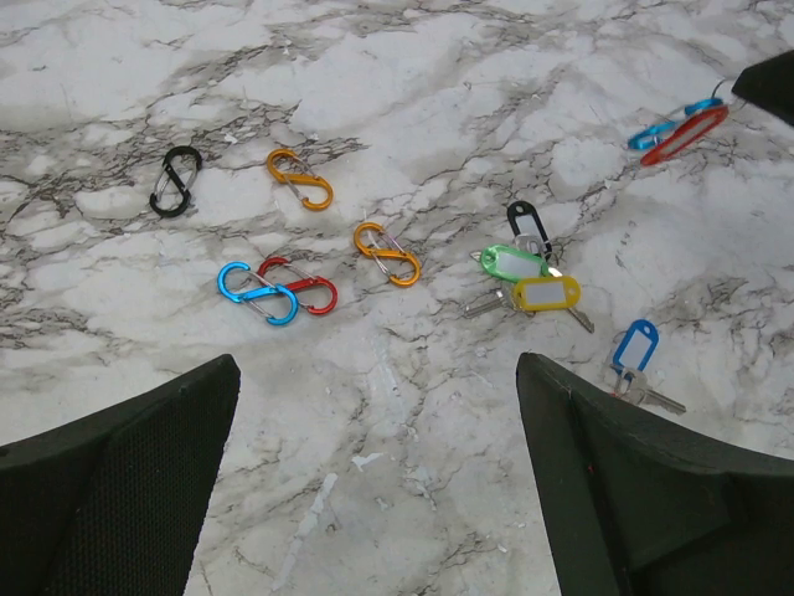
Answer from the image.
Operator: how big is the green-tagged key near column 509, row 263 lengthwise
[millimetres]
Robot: 48 mm
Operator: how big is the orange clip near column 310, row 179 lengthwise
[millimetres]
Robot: 53 mm
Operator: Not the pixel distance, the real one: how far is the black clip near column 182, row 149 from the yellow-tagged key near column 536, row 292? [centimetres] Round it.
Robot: 25 cm
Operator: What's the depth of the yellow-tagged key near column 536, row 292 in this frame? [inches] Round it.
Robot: 13 in
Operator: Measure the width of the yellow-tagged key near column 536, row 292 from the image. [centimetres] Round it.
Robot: 2 cm
